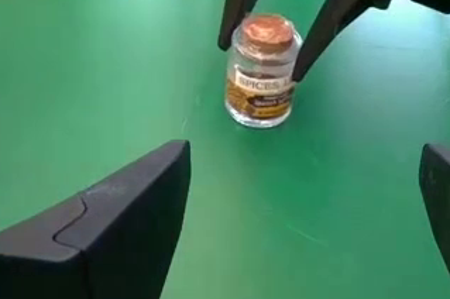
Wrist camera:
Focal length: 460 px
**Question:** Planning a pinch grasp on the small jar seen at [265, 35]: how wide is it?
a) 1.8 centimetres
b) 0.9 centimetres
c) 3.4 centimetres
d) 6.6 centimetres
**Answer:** c)

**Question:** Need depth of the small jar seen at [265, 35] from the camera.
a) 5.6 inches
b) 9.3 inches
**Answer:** b)

